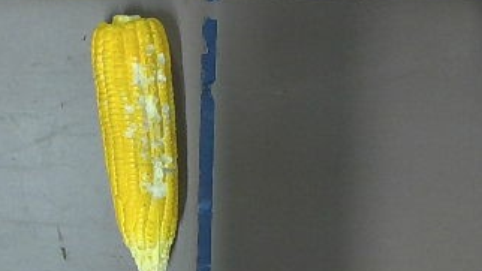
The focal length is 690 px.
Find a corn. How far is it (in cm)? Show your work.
Location: (130, 47)
Opposite edges: (106, 152), (176, 145)
Apparent size = √((176 - 106)² + (152 - 145)²) = 70 px
Actual size ≈ 4.7 cm
Distance from the camera = focal length × actual size / apparent size = 690 × 4.7 / 70 = 46.3 cm
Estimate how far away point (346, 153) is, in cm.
48.7
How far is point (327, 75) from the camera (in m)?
0.478
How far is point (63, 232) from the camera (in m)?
0.508
